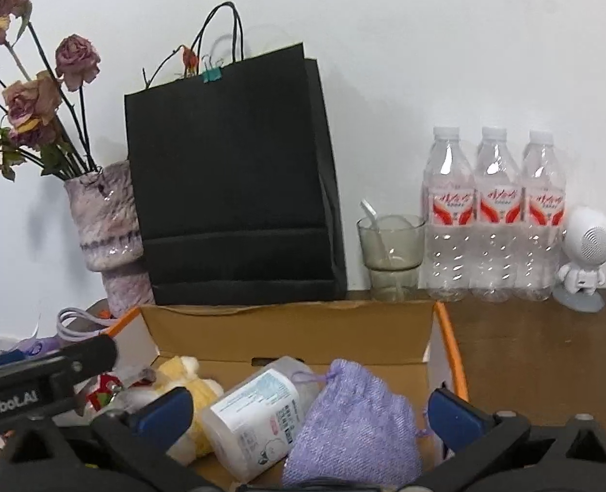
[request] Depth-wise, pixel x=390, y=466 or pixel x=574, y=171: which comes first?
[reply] pixel x=390, y=466
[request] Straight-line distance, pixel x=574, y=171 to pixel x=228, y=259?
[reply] 19 inches
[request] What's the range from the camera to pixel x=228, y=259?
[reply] 17 inches
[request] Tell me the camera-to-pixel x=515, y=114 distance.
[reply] 15 inches
